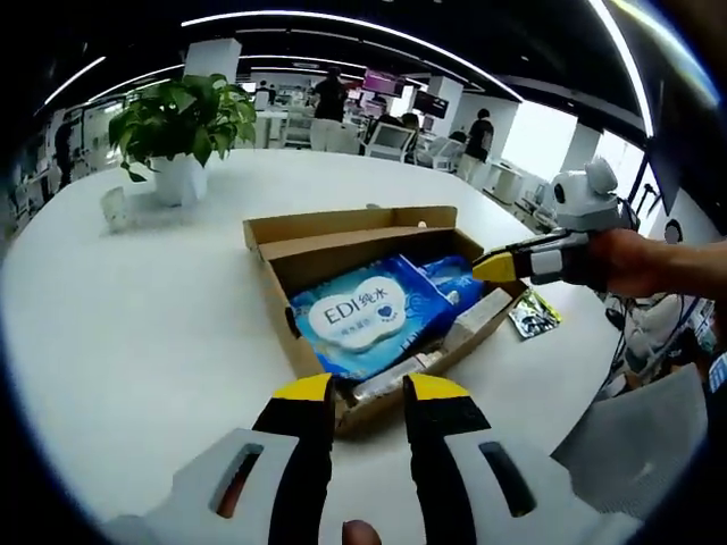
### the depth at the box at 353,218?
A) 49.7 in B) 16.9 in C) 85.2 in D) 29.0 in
B) 16.9 in

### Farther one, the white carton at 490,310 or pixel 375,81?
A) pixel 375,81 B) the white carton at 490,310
A) pixel 375,81

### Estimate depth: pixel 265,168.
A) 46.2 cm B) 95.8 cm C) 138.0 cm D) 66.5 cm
D) 66.5 cm

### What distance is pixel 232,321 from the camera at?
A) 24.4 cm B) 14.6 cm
A) 24.4 cm

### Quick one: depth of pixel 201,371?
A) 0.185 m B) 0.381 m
A) 0.185 m

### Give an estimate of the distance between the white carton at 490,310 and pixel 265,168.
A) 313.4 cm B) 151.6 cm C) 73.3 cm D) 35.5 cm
C) 73.3 cm

